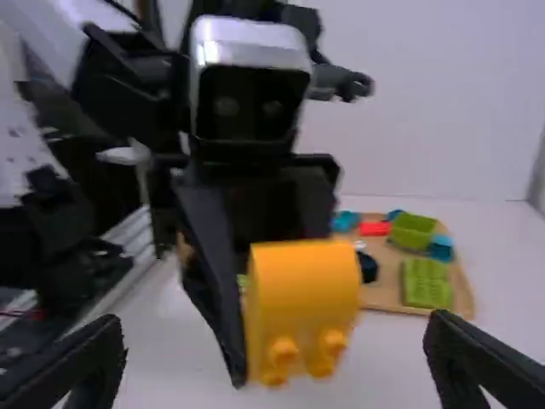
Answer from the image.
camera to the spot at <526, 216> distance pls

Depth: 66.7 cm.

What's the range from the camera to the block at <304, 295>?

About 9.4 cm.

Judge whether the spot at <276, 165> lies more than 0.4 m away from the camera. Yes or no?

No.

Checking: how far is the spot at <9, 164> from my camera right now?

That's 32.6 cm.

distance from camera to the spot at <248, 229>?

It's 17.0 cm away.

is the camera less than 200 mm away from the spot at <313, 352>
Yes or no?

Yes.

